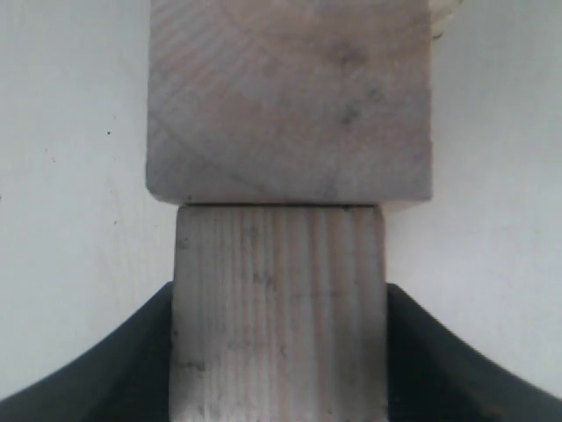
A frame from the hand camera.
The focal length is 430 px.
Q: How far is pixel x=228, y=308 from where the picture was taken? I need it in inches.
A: 3.4 inches.
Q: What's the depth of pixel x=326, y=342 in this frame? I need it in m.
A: Depth: 0.086 meters.
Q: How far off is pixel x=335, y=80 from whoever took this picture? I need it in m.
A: That's 0.079 meters.
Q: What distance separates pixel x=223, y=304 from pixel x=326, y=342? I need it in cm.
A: Best guess: 2.2 centimeters.
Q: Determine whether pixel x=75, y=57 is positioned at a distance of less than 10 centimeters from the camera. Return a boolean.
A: False
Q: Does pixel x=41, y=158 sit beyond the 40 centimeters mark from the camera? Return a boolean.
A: False
